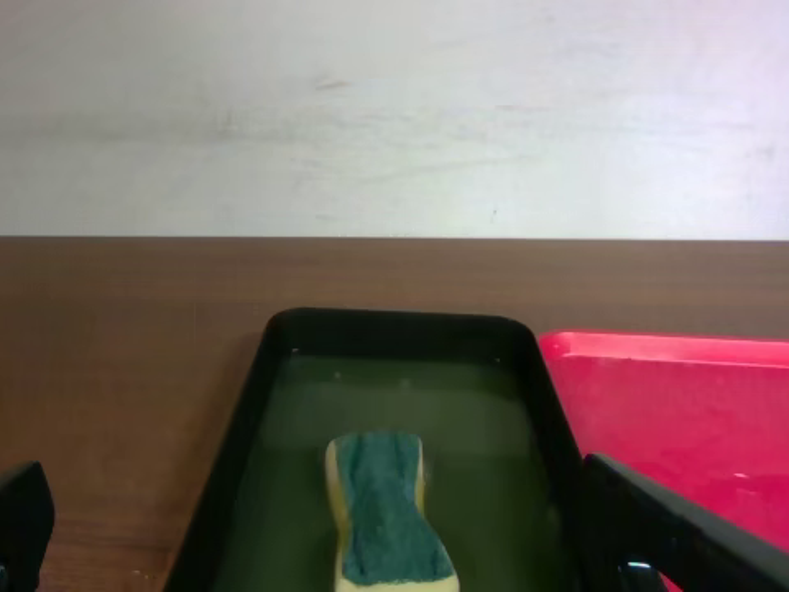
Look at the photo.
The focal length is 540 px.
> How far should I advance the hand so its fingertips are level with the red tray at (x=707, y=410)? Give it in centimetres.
around 21.3 cm
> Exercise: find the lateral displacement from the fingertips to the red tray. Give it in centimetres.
right 26.0 cm
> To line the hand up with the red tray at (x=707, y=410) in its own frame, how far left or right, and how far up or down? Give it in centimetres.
right 26.0 cm, down 15.0 cm
